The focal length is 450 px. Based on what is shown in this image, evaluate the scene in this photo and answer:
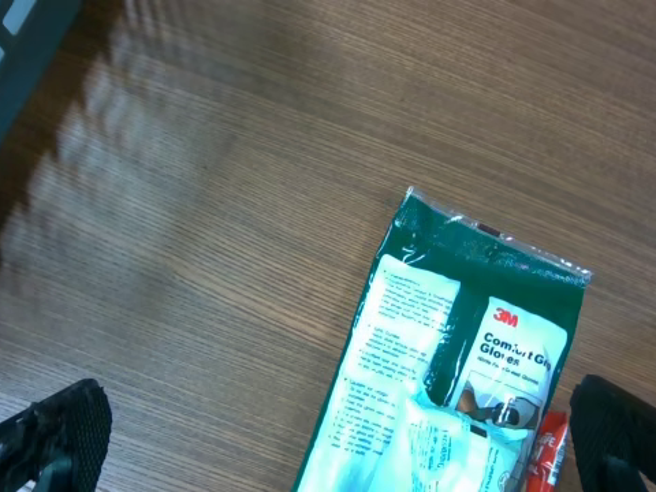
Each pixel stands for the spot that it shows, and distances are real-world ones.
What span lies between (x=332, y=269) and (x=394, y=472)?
12.0cm

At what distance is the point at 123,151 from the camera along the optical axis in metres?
0.289

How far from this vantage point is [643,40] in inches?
12.86

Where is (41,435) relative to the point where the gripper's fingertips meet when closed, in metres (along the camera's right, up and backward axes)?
(-0.049, 0.003, 0.022)

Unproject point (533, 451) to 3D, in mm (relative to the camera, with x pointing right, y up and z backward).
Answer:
(119, -118, -249)

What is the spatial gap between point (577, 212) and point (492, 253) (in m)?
0.075

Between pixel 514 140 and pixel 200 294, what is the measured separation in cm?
23.6

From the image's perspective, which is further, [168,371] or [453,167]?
[453,167]

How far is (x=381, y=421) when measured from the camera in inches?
9.82

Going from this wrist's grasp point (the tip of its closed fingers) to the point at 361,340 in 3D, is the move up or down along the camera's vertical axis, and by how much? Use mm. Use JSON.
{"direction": "down", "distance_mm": 22}

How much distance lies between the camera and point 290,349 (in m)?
0.273

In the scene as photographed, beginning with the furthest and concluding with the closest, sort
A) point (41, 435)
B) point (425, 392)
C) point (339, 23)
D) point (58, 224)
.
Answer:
1. point (339, 23)
2. point (58, 224)
3. point (425, 392)
4. point (41, 435)

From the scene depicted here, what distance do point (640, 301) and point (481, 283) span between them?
0.386 feet

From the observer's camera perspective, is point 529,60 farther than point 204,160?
Yes

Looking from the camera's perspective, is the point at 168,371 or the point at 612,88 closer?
the point at 168,371

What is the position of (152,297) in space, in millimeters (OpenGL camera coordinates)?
(-107, -31, -274)

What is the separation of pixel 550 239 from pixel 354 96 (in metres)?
0.165

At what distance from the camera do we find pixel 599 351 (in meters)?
0.283

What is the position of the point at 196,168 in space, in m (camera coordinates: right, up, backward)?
(-0.085, 0.050, -0.290)

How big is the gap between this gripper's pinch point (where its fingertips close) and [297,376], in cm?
18.2

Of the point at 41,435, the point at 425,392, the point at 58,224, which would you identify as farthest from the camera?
the point at 58,224

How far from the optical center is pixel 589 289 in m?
0.290

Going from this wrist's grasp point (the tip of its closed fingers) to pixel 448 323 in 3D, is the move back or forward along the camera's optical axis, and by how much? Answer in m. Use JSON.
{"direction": "forward", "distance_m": 0.170}

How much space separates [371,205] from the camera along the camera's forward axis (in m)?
0.292

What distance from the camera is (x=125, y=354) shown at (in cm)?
26.7

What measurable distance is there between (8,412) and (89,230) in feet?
0.371

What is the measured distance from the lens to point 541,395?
0.263 m
